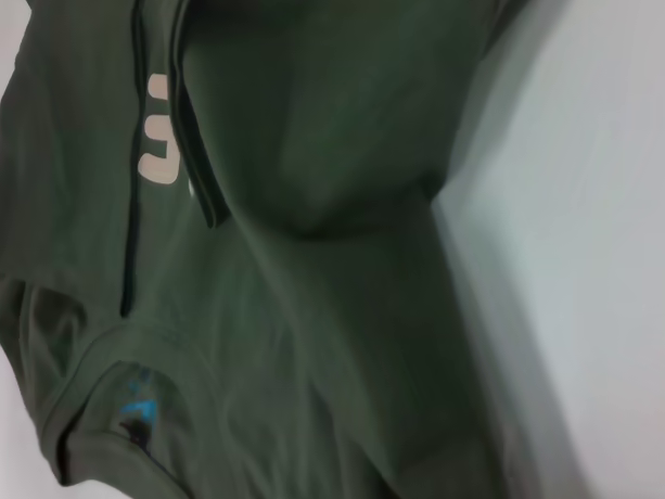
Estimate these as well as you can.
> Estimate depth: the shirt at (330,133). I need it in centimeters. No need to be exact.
I'd estimate 21 cm.
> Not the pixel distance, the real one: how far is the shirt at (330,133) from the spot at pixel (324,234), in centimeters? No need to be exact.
I get 3 cm.
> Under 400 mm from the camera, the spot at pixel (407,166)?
yep
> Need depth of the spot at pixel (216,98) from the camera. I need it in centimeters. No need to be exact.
I'd say 22 cm.
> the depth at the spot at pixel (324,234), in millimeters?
About 210 mm from the camera.
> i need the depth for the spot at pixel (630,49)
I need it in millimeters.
The spot at pixel (630,49) sits about 178 mm away.
